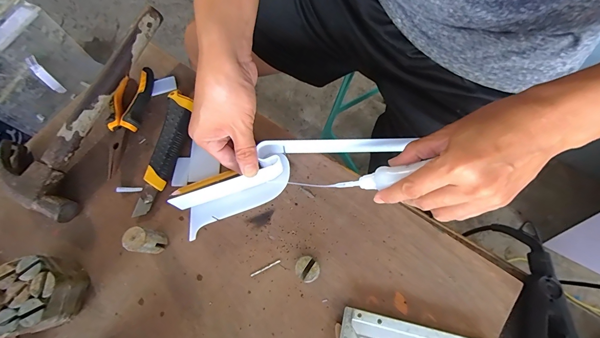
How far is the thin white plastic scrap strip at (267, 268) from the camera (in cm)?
34.2
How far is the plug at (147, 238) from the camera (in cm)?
33.2
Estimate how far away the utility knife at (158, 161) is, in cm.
38.5
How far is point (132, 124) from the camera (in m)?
0.391
